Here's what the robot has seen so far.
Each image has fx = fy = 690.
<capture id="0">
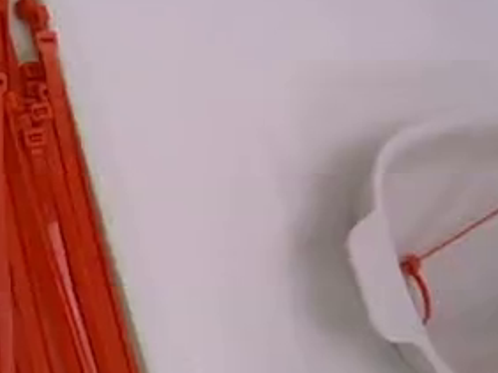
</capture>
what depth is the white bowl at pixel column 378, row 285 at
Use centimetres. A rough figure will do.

32

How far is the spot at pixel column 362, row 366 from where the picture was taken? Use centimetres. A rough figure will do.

36

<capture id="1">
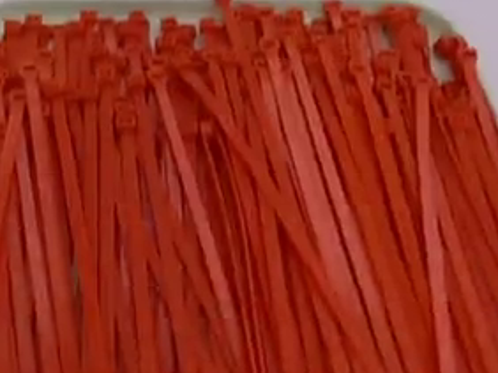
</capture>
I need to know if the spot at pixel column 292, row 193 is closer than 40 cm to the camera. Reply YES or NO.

YES

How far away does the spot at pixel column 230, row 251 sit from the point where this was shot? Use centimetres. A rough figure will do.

28

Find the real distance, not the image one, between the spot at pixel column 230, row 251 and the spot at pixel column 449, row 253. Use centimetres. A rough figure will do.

9

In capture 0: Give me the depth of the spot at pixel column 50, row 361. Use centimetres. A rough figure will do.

27

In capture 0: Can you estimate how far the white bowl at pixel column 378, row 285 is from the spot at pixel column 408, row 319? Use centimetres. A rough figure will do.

2

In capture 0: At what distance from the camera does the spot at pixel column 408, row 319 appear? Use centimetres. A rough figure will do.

33

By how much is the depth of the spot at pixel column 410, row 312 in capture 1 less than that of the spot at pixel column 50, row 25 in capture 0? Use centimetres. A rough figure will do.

6

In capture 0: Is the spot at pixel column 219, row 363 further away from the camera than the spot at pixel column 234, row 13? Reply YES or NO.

NO

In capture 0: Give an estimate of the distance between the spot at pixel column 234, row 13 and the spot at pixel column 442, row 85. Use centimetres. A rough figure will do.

15

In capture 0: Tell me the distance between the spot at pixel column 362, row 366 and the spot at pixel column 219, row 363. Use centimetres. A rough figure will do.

8

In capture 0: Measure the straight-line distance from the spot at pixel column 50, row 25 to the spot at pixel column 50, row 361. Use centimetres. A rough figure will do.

16

